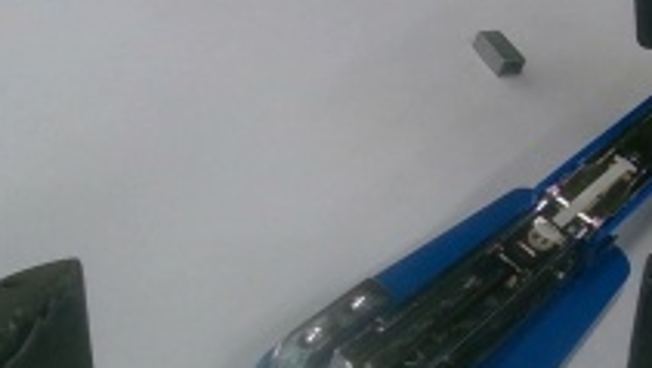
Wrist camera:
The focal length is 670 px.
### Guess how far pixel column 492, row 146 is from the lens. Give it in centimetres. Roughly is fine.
27 centimetres

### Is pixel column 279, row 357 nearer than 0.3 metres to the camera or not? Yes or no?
Yes

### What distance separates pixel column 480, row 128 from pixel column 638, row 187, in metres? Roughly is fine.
0.08 metres

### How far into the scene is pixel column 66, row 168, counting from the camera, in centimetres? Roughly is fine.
22 centimetres

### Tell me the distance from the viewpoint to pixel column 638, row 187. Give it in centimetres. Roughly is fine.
22 centimetres

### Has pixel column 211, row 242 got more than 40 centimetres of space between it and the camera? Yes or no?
No

